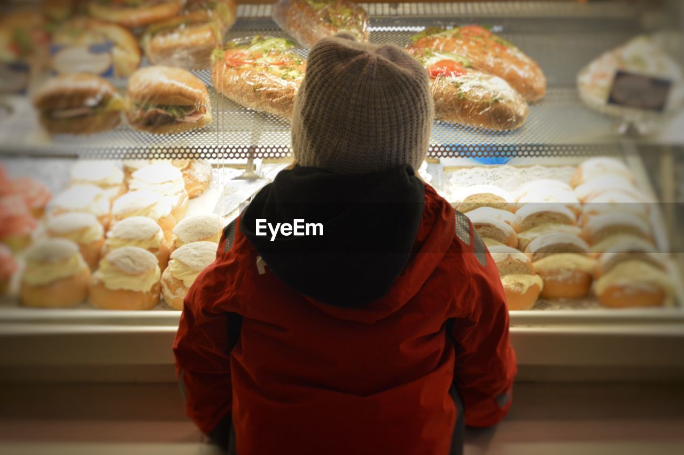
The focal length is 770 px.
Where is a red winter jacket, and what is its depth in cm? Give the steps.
Pixel: (349, 352)
Edges: (179, 371), (507, 333)
Size in the image = √((507 − 179)² + (371 − 333)²) = 330 px
Physical size ≈ 41.1 cm
Depth = focal length × physical size ÷ size in the image = 770 × 41.1 ÷ 330 = 95.9 cm
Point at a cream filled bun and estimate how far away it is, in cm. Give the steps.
Pixel: (634, 286)
Edges: (593, 287), (673, 285)
Size in the image = √((673 − 593)² + (287 − 285)²) = 80 px
Physical size ≈ 11.2 cm
Depth = focal length × physical size ÷ size in the image = 770 × 11.2 ÷ 80 = 107.8 cm
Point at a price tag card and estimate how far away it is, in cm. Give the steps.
Pixel: (639, 92)
Edges: (610, 89), (668, 94)
Size in the image = √((668 − 610)² + (94 − 89)²) = 58 px
Physical size ≈ 7.2 cm
Depth = focal length × physical size ÷ size in the image = 770 × 7.2 ÷ 58 = 95.6 cm
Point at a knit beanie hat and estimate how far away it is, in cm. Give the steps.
Pixel: (361, 109)
Edges: (293, 113), (432, 105)
Size in the image = √((432 − 293)² + (113 − 105)²) = 139 px
Physical size ≈ 15.7 cm
Depth = focal length × physical size ÷ size in the image = 770 × 15.7 ÷ 139 = 87.0 cm
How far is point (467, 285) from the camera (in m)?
0.94
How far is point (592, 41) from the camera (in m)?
1.00
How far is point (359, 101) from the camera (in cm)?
84.7
